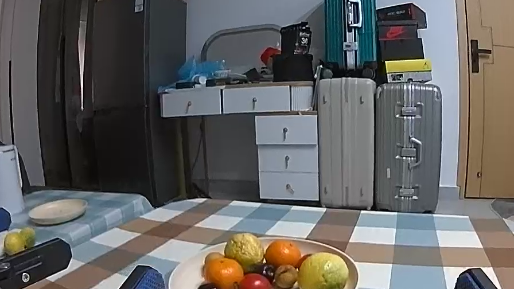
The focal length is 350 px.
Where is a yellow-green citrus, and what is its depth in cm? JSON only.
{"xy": [323, 275], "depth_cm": 32.6}
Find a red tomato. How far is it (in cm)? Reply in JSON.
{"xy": [254, 288], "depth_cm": 32.9}
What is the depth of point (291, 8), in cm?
224.3
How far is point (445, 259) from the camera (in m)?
0.428
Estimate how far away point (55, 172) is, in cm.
240.6
